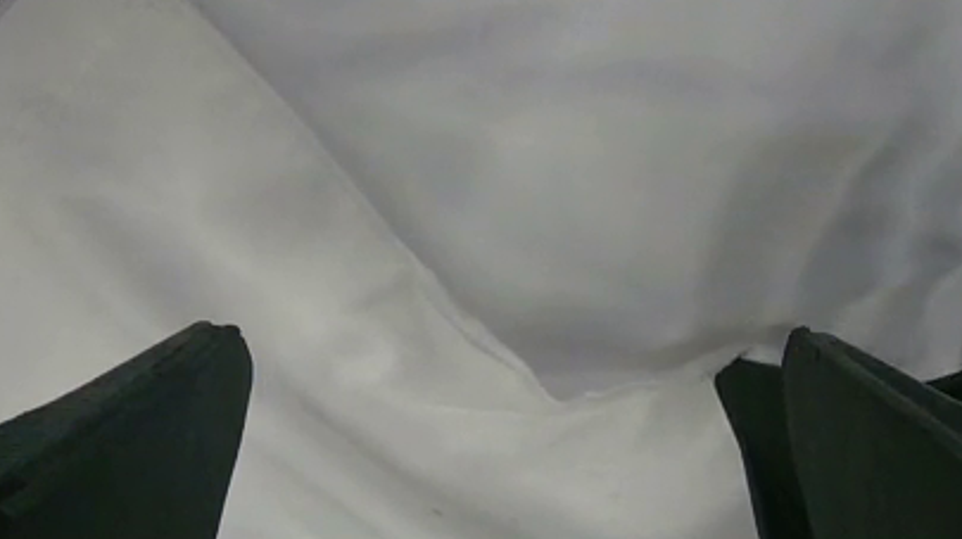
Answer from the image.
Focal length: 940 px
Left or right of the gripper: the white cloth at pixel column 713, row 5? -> Right.
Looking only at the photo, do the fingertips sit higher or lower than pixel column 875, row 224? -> Lower.
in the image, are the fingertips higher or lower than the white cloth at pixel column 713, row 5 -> Lower.
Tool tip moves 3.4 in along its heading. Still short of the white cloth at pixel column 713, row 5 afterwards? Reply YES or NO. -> YES.
